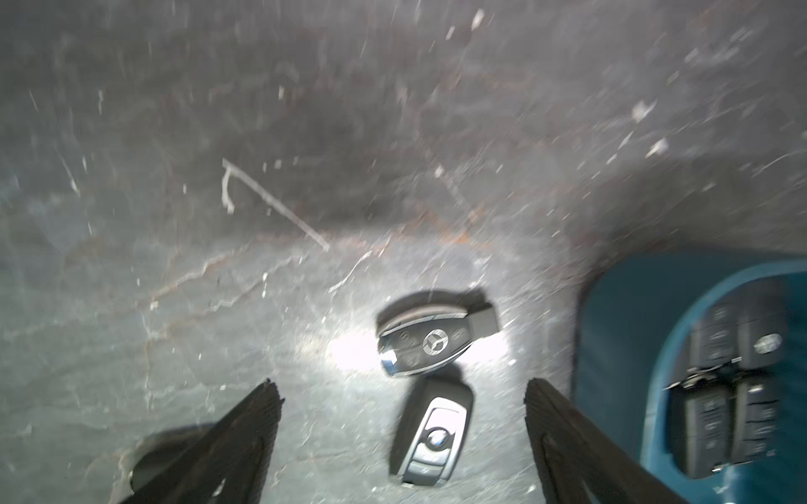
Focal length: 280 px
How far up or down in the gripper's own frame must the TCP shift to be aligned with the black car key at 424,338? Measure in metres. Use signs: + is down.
0.032
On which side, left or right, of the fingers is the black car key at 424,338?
right
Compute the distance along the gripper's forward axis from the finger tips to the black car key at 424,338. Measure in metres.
0.059
